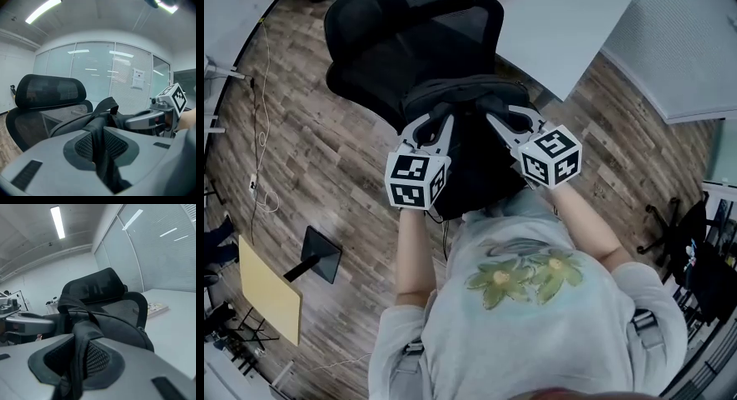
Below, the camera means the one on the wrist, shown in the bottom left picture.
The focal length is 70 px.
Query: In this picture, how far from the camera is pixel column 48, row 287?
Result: 2.76 metres
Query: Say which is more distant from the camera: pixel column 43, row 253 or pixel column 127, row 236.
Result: Pixel column 43, row 253
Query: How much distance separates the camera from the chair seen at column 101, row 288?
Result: 0.39 metres
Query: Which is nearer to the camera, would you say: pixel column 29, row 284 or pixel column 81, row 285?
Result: Pixel column 81, row 285
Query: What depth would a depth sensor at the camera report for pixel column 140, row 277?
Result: 1.41 metres
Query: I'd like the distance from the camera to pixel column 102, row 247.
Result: 2.19 metres
